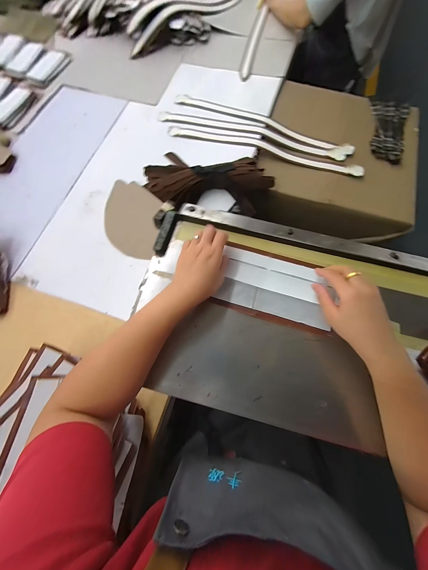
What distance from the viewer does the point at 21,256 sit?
1.697 ft

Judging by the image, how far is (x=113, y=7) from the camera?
731 millimetres

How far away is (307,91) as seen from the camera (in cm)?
69.7

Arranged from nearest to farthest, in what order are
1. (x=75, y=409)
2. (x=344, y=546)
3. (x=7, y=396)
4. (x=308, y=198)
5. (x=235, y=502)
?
(x=344, y=546), (x=235, y=502), (x=75, y=409), (x=7, y=396), (x=308, y=198)

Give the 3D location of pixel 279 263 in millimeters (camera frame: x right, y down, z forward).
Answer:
(112, -36, 355)

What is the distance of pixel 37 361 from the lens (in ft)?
1.22

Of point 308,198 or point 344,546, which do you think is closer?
point 344,546

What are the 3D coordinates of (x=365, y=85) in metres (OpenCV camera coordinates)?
(1.283, -1.697, 1.761)

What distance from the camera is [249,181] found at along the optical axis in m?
0.53

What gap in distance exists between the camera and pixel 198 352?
0.32 meters

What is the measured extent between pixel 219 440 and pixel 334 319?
0.31 metres

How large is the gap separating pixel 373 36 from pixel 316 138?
550 mm

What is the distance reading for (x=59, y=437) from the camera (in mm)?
212

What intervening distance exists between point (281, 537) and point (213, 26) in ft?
4.23

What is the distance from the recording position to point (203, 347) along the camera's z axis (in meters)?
0.32

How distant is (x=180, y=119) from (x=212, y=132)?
0.11m

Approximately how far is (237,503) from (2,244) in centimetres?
68.7

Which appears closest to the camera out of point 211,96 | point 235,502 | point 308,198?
point 235,502

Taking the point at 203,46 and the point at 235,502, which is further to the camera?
the point at 203,46

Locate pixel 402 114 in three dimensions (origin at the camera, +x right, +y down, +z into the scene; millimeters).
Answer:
(605, -548, 666)

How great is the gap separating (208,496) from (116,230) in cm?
53.0

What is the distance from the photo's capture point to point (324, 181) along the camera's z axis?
1.920 feet

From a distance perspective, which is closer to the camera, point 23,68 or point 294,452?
point 294,452
